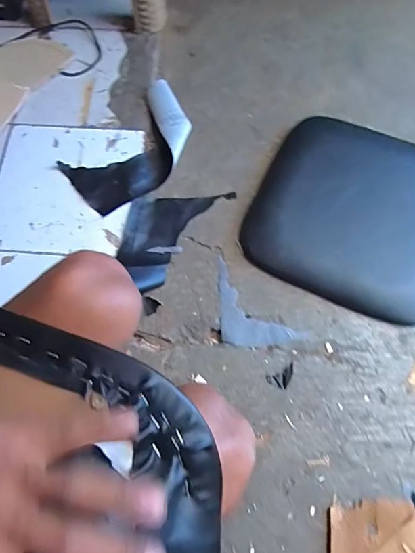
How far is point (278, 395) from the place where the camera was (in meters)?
0.687

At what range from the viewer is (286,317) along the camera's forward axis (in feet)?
2.391

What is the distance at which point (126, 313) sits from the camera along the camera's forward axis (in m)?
0.383

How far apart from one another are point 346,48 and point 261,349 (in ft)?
2.390

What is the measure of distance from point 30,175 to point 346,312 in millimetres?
659

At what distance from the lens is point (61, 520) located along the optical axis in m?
0.217

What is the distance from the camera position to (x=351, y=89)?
92.4 cm

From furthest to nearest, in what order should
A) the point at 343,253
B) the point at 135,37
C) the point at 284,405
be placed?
the point at 135,37, the point at 343,253, the point at 284,405

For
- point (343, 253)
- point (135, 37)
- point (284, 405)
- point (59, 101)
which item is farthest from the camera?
point (135, 37)

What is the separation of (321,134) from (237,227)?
10.14 inches

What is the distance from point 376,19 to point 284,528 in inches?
42.20

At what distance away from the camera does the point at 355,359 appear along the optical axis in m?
0.711

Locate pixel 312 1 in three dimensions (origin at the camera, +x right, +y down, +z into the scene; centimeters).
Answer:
(25.2, -67.5, 99.6)

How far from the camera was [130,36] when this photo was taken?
932 mm

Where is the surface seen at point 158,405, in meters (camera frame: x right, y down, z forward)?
(-0.042, 0.105, 0.339)

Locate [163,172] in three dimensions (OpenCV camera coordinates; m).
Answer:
(-0.093, -0.217, 0.826)

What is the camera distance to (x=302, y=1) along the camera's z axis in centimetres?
99.8

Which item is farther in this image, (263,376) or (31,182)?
(31,182)

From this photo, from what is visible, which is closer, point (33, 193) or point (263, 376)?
point (263, 376)

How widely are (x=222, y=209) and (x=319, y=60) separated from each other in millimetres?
443

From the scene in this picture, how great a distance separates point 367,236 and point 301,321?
0.642 ft

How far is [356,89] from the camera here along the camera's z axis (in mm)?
926

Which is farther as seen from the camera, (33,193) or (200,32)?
(200,32)
